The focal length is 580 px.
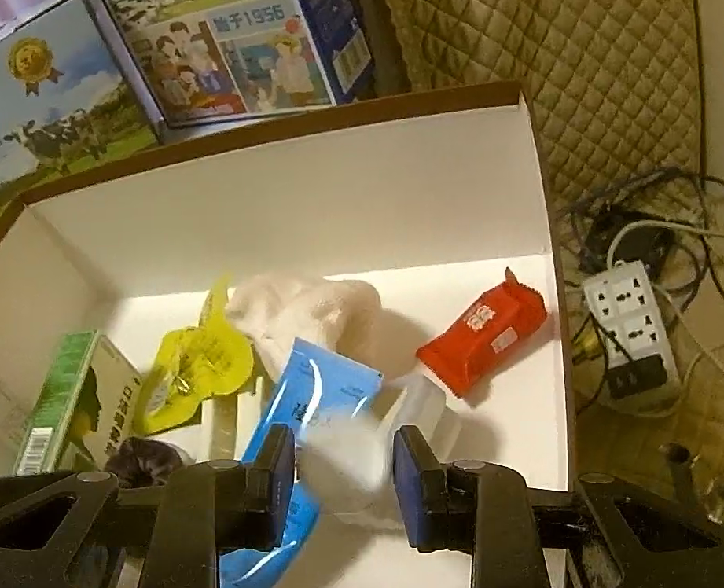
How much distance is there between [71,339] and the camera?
32.7 centimetres

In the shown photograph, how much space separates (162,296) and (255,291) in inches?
6.17

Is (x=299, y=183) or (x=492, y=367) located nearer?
(x=492, y=367)

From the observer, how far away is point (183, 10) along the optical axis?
1.635 ft

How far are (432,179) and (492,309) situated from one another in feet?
0.255

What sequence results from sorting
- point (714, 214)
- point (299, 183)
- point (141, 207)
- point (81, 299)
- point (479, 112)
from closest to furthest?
point (479, 112), point (299, 183), point (141, 207), point (81, 299), point (714, 214)

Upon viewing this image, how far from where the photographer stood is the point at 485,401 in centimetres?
29.2

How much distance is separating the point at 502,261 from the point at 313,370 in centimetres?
15.5

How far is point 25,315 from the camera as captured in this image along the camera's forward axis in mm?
365

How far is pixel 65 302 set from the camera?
0.405m

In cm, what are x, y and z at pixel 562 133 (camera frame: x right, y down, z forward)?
(25.3, -20.2, 69.6)

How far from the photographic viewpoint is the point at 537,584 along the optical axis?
6.3 centimetres

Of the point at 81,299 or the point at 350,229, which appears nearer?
the point at 350,229

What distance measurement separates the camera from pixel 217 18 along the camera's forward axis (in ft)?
1.630

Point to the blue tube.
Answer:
(297, 432)

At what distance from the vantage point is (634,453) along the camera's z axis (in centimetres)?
55.1

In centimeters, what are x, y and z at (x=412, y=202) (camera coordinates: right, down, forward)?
(2.8, -5.1, 32.8)

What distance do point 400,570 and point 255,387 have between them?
0.117 metres

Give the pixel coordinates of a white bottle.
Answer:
[348, 463]
